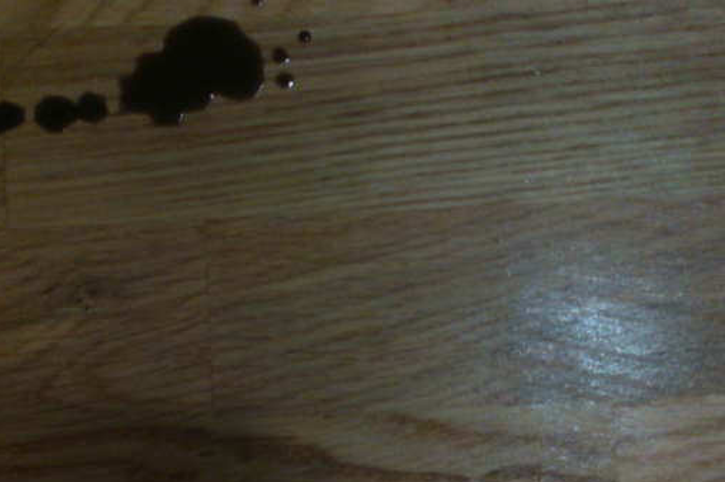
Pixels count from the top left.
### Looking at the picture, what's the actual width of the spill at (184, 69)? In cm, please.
2.2

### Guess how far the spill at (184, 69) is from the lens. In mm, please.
222

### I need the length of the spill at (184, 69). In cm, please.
3.7

